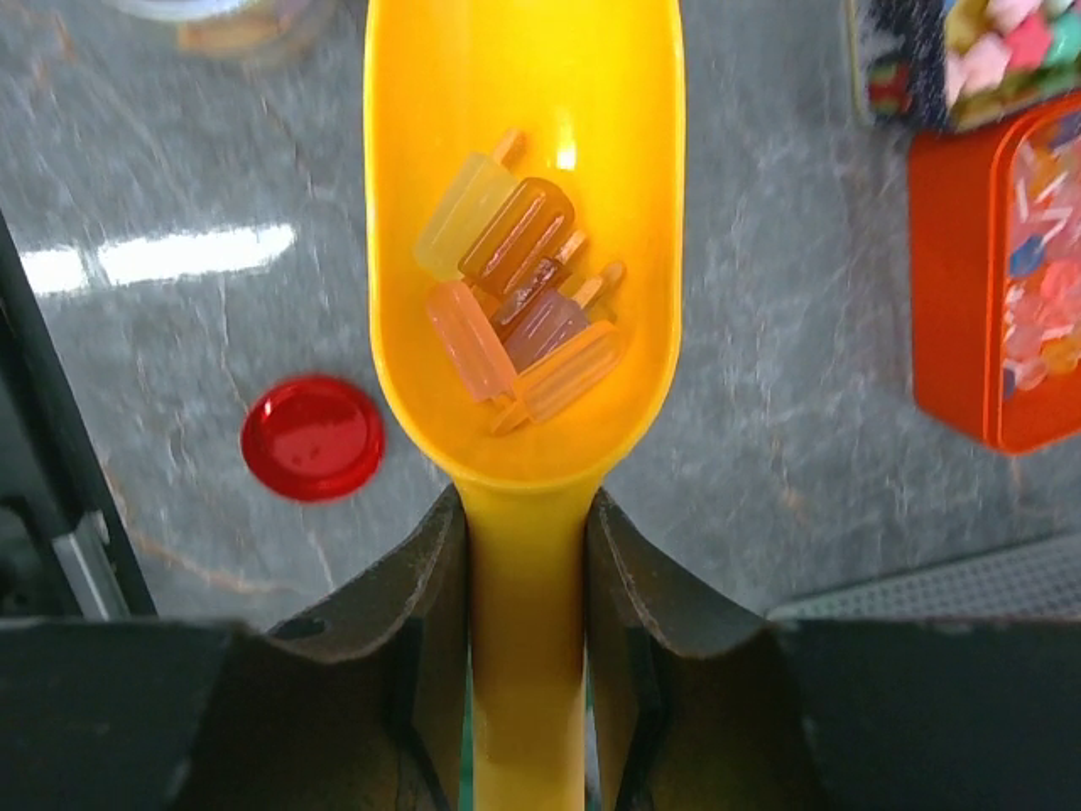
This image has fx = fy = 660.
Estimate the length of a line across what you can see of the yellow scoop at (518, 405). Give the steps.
Real size ≈ 5.0 cm
Edge pixels: (391, 405), (661, 405)
Apparent size = 661 − 391 = 270 px
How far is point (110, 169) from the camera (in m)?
0.26
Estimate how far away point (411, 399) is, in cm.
12.6
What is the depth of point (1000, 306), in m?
0.32
